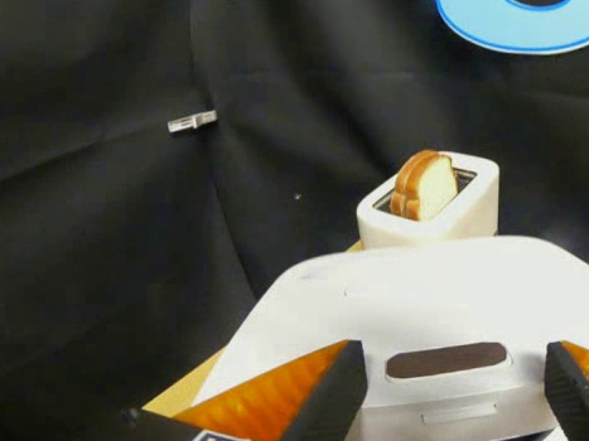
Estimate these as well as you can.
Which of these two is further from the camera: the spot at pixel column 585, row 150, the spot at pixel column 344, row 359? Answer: I'd go with the spot at pixel column 585, row 150.
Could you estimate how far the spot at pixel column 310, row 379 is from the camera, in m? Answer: About 0.136 meters from the camera.
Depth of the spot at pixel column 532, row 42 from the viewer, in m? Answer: Close to 0.415 meters.
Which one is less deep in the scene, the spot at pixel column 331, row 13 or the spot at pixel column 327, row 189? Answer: The spot at pixel column 331, row 13 is closest.
